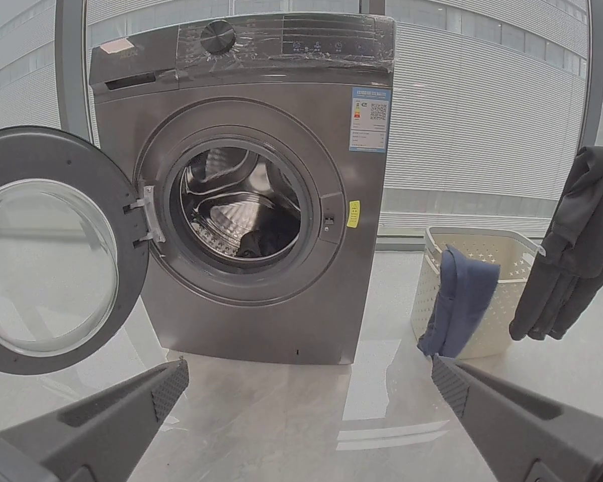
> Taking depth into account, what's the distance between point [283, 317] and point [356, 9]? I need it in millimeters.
~1253 millimetres
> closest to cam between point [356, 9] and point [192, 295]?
Point [192, 295]
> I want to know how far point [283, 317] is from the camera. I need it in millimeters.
~623 millimetres
